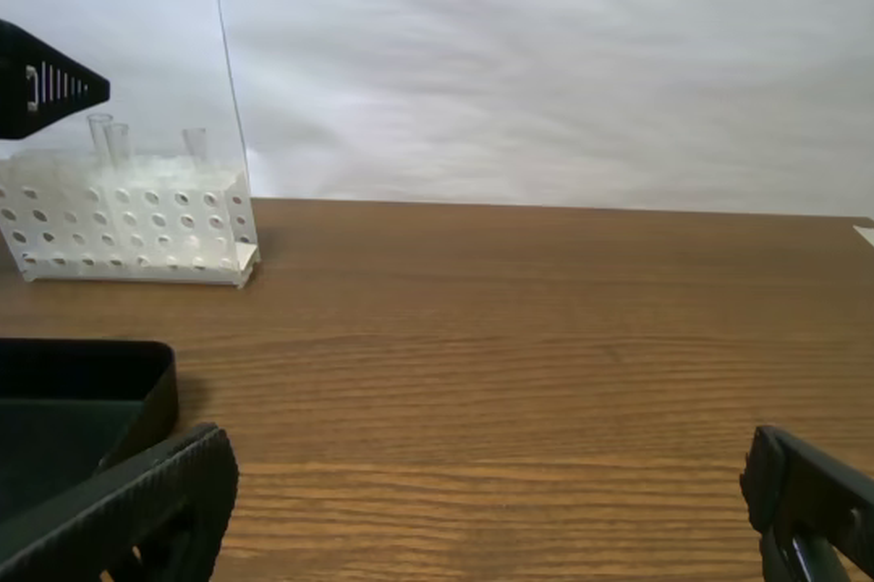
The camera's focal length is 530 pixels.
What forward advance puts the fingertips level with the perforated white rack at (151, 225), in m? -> approx. 0.32 meters
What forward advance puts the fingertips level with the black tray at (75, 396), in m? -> approx. 0.18 meters
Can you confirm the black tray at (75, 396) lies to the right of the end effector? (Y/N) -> N
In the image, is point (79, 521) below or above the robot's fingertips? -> below
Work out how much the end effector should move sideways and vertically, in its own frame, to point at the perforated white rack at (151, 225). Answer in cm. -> left: 28 centimeters; down: 8 centimeters
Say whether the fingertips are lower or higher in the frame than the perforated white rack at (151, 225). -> lower
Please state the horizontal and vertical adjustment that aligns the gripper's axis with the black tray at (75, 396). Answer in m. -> left: 0.26 meters; down: 0.14 meters
